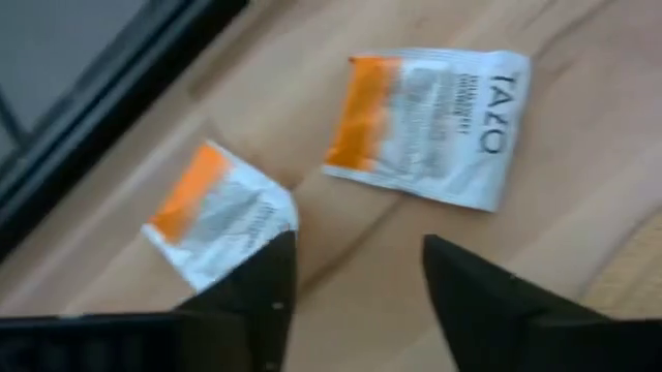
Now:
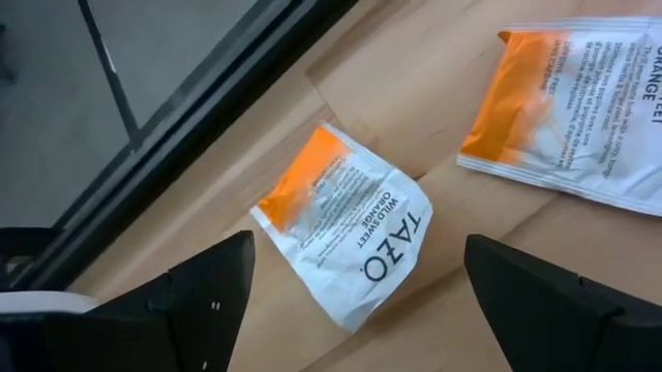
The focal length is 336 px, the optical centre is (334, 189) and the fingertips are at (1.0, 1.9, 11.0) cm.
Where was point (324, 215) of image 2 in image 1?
[213, 227]
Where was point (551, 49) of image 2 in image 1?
[389, 73]
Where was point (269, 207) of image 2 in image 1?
[161, 223]
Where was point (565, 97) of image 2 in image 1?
[401, 114]
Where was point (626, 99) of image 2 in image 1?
[442, 115]
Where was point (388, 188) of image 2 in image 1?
[267, 198]
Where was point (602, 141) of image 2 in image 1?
[429, 149]
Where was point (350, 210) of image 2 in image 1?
[235, 220]
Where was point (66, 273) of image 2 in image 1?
out of view
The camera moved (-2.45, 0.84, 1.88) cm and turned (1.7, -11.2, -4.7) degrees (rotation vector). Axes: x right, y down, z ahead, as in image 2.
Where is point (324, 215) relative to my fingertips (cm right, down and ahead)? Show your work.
Same point in image 1: (213, 227)
Lens distortion: small
Without the rotation = (213, 227) rotated by (-1.7, 11.2, 4.7) degrees = (280, 228)
Shift in x = 280 - 324 = -44 px
Pixels from centre = 280 - 334 = -54 px
Depth = (focal length · move right - pixels from centre · move ahead) / shift = (336 · (-2.45) - (-54) · 1.88) / (-44) = (-823.2 - (-101.52)) / (-44) = -721.68 / (-44) = 16.4 cm
Right of the camera = (x - centre x) · depth / focal length = (324 - 334) · 16.4 / 336 = -0.5 cm
Down from the camera = (y - centre y) · depth / focal length = (215 - 189) · 16.4 / 336 = 1.3 cm
From the fingertips = (right, down, depth) - fingertips = (-0.5, 1.3, 16.4) - (1.0, 1.9, 11.0) = (-1.5, -0.6, 5.4) cm
Between the fingers? no
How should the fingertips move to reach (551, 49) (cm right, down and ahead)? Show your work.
Same point in image 1: (389, 73)
Lens distortion: small
Without the rotation = (389, 73) rotated by (-1.7, 11.2, 4.7) degrees = (468, 86)
Shift in x = 468 - 551 = -83 px
Pixels from centre = 468 - 334 = 134 px
Depth = (focal length · move right - pixels from centre · move ahead) / shift = (336 · (-2.45) - 134 · 1.88) / (-83) = (-823.2 - 251.92) / (-83) = -1075.12 / (-83) = 13.0 cm
Right of the camera = (x - centre x) · depth / focal length = (551 - 334) · 13.0 / 336 = 8.4 cm
Down from the camera = (y - centre y) · depth / focal length = (49 - 189) · 13.0 / 336 = -5.4 cm
From the fingertips = (right, down, depth) - fingertips = (8.4, -5.4, 13.0) - (1.0, 1.9, 11.0) = (7.4, -7.3, 2.0) cm
Between the fingers? no
